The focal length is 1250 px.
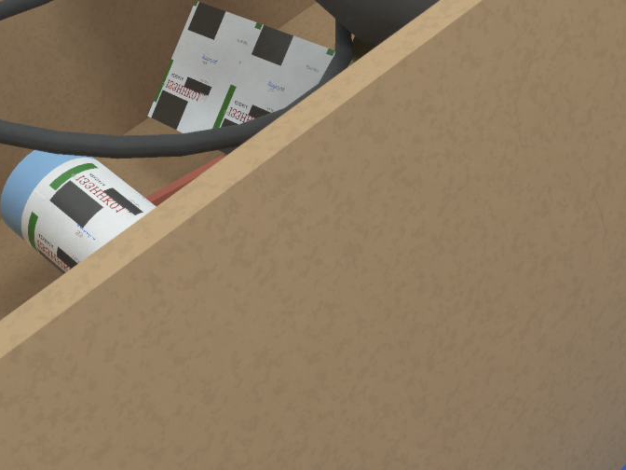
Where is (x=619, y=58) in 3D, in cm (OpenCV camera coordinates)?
(9.4, -5.4, 38.4)

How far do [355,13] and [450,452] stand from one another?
0.17 meters

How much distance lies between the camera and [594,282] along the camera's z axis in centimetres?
41.8

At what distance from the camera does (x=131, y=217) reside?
1.678 feet

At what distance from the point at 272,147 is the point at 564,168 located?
118 mm

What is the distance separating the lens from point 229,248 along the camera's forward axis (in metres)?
0.30

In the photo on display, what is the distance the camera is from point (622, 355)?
448 mm

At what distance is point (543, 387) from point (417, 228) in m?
0.10

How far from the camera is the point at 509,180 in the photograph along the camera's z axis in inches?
14.49

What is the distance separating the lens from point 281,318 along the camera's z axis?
0.32 metres

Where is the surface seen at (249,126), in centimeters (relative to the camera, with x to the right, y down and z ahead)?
(-2.0, -3.4, 39.2)

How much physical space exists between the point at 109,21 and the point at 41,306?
1.519 ft

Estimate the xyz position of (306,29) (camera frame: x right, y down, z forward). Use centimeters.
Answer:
(-0.4, -13.0, 79.3)

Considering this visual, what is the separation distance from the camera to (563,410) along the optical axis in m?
0.43

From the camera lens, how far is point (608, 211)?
1.343ft

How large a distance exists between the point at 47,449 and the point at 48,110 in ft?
1.48

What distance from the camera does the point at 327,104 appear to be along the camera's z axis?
0.31 meters
